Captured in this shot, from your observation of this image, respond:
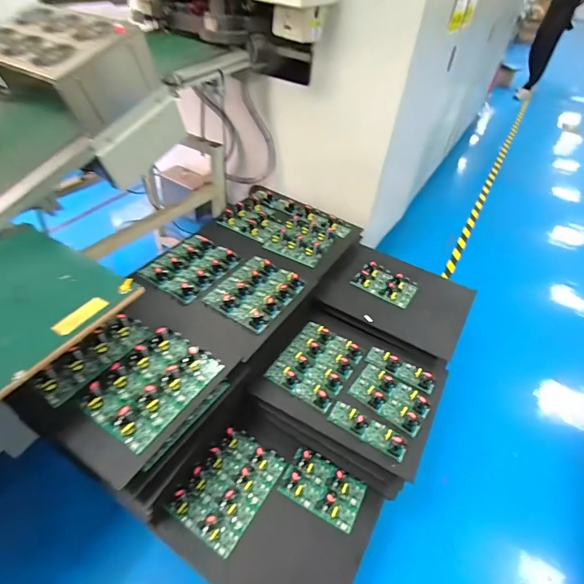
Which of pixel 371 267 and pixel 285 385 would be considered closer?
pixel 285 385

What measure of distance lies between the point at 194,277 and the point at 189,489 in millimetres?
604

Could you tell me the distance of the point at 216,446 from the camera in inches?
43.55

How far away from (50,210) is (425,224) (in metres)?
2.113

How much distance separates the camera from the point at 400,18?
1285 mm

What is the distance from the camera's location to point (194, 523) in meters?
0.964

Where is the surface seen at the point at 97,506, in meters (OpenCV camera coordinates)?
(-0.706, 0.779, 1.352)

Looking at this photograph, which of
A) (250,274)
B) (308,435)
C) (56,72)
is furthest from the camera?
(250,274)

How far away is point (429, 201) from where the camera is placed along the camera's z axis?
258.9 cm

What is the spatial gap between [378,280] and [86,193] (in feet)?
4.994

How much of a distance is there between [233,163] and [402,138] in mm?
946

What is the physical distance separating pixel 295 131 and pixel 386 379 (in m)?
1.178

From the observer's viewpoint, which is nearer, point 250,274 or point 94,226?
point 250,274

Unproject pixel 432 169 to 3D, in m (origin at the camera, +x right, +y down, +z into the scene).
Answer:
(0.959, -0.840, 2.548)

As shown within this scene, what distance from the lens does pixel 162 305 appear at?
1.113 meters

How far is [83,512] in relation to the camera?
1322 mm

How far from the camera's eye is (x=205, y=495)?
39.76 inches

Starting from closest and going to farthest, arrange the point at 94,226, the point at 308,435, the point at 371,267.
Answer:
the point at 308,435 → the point at 371,267 → the point at 94,226

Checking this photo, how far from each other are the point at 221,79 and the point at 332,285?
817 millimetres

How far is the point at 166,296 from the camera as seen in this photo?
113.2 cm

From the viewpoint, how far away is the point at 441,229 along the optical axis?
248.3 centimetres

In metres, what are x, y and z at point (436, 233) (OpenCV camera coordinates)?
(0.950, -0.387, 2.457)

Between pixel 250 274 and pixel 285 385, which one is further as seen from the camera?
pixel 250 274
